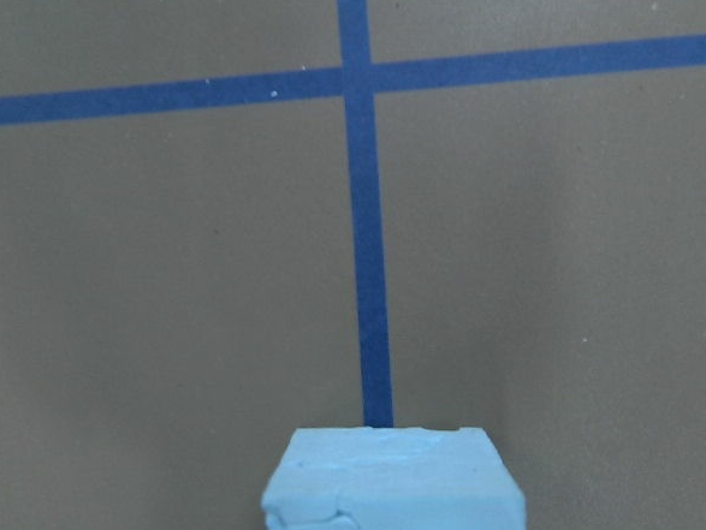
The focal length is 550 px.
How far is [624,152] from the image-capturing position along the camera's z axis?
0.606 ft

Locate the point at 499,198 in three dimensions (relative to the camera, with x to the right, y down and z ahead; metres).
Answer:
(0.049, -0.022, 0.186)

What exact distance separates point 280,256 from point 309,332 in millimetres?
28

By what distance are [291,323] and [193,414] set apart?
4.6cm

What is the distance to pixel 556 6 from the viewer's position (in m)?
0.186

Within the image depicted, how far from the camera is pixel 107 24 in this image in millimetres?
193

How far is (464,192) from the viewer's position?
0.187 meters

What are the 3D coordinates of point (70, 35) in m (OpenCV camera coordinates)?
(-0.100, -0.082, 0.194)

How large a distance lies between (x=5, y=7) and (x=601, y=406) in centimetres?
24.9

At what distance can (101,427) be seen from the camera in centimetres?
19.2

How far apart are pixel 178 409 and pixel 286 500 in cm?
7.8

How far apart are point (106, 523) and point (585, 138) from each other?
0.210 metres

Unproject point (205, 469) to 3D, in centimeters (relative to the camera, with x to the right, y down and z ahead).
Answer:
(-5.1, 7.0, 19.0)

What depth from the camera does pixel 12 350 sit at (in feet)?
0.636

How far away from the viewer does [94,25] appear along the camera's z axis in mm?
194

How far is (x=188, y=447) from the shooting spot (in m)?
0.190

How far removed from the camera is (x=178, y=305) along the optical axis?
191mm
